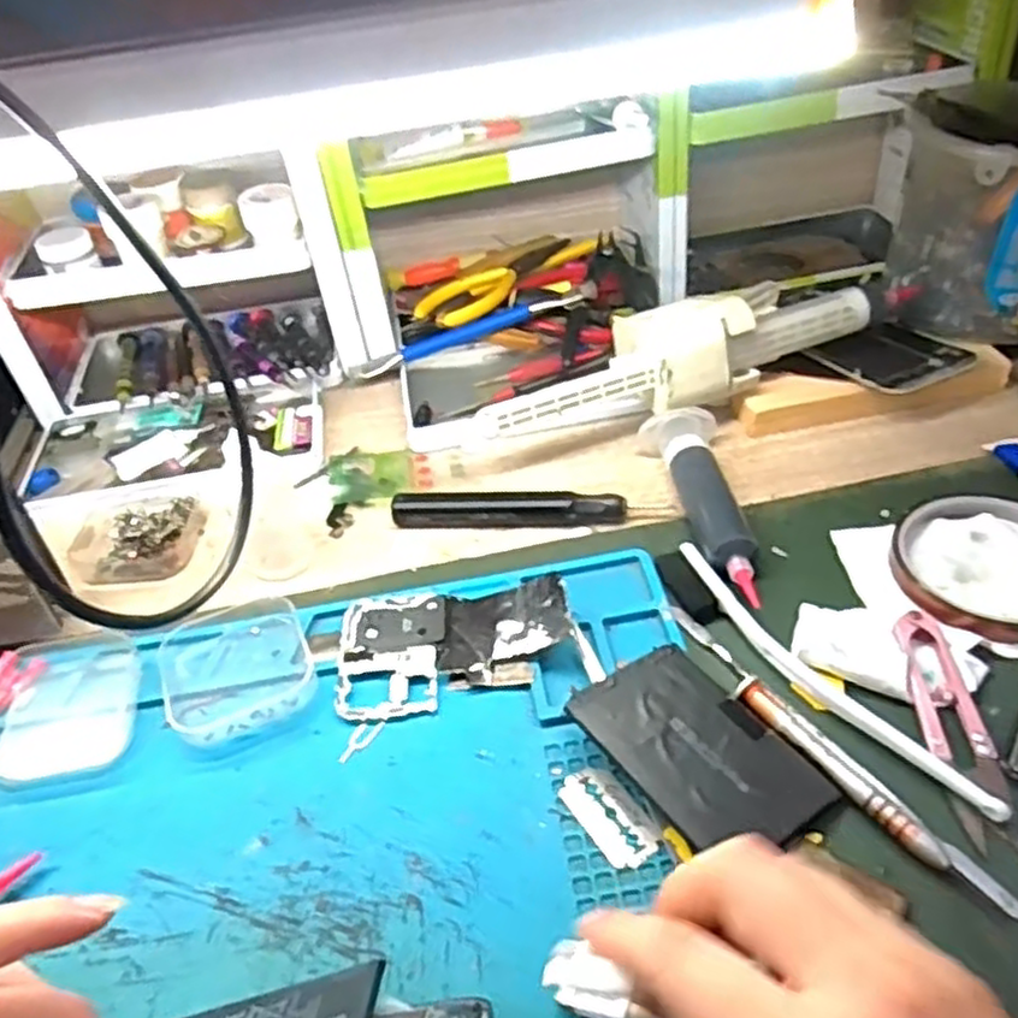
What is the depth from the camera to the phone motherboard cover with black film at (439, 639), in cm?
38.7
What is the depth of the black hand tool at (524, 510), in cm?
45.6
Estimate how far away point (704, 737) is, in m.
0.326
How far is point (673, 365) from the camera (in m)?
0.464
